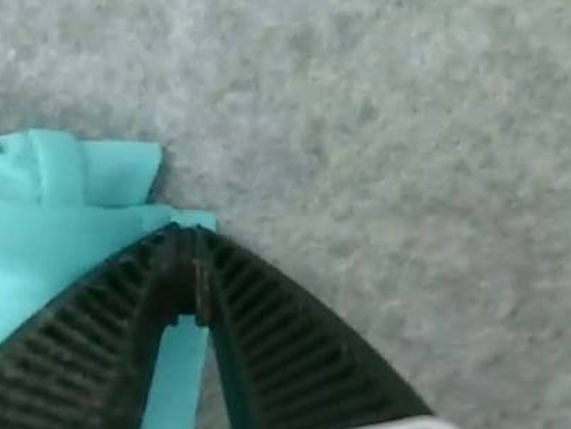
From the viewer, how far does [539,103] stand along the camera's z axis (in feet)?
0.400

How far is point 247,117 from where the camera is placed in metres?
0.115

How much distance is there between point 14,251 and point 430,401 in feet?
0.297

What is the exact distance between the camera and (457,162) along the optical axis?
0.124m

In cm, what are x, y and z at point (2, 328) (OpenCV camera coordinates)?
(-5.2, 2.1, 11.5)

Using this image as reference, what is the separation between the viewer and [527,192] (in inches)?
5.05

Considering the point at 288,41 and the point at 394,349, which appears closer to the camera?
the point at 288,41

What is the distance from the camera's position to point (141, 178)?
0.376 ft

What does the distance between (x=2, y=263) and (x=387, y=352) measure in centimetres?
7.8

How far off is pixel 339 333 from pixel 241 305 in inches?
0.65

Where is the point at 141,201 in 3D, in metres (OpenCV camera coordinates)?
(-0.026, -0.002, 0.116)

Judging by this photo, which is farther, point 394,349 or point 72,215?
point 394,349

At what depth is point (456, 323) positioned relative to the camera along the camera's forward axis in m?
0.137

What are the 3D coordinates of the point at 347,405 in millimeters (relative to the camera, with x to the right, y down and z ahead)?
(8, 25, 88)

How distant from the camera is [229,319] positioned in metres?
0.103

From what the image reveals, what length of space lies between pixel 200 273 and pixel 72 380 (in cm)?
3.2

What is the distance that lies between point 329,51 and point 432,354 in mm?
67

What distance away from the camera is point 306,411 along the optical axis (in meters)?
0.087

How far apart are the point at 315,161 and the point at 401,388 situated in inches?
1.78

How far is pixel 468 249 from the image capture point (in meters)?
0.131
